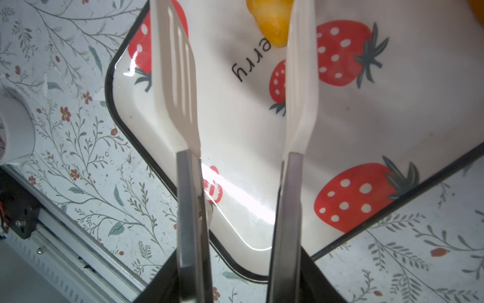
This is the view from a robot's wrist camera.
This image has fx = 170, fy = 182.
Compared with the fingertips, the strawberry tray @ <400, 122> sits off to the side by 12.6cm to the right.
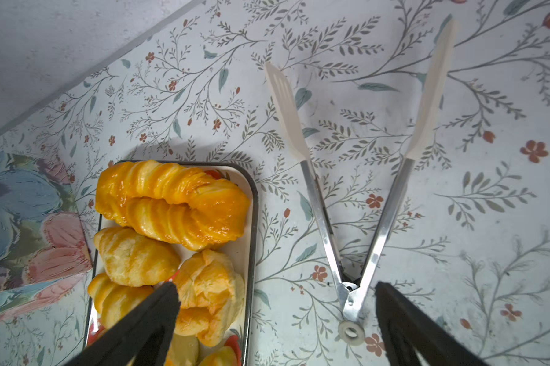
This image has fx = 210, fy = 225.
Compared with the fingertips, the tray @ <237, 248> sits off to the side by 4.9cm to the left.
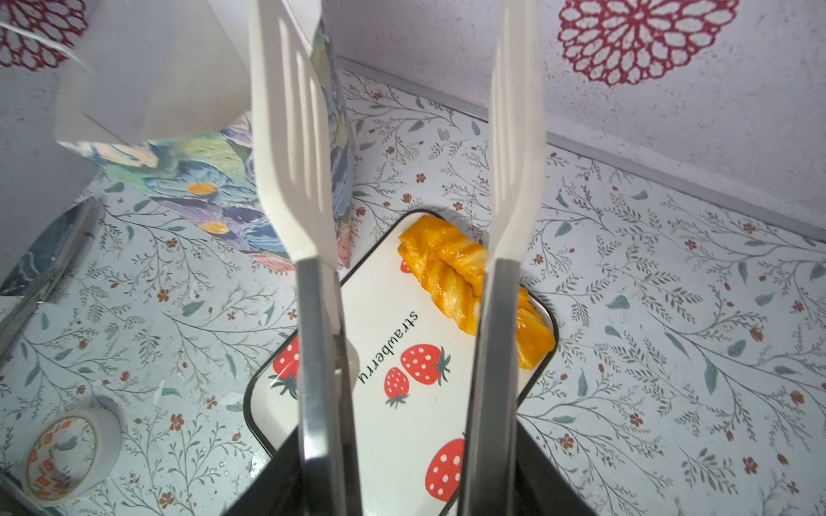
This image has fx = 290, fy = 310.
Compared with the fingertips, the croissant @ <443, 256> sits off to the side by 4.2cm to the right.
